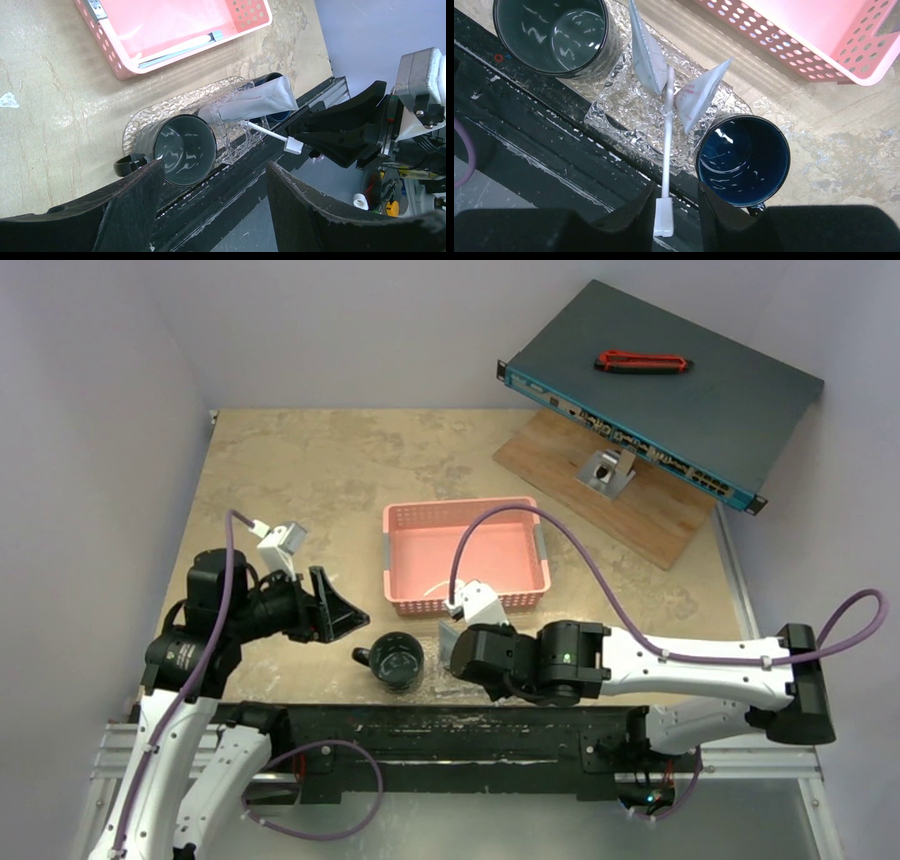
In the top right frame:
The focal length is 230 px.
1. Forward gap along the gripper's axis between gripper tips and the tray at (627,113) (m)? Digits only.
0.079
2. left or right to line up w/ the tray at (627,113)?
left
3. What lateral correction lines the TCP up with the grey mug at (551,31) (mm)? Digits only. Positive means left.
138
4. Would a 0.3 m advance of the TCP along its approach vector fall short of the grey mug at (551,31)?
no
